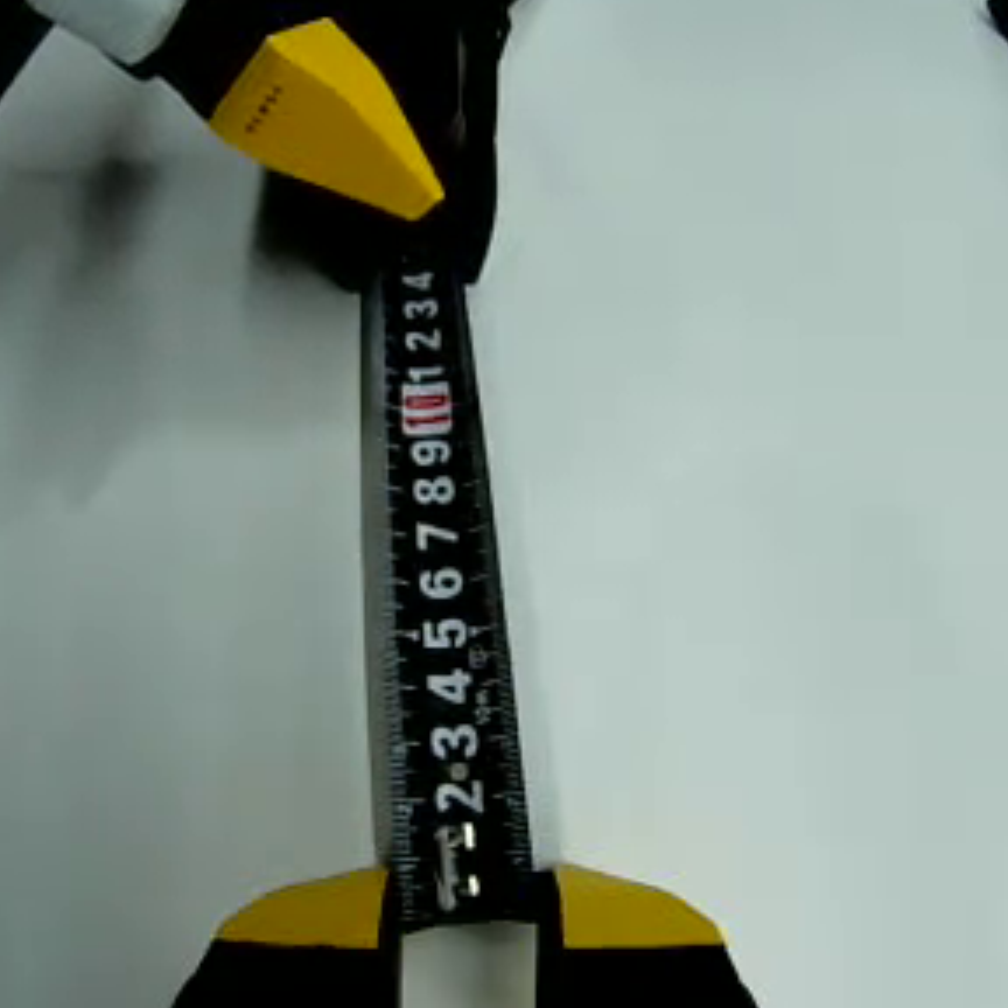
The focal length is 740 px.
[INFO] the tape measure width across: 20 mm
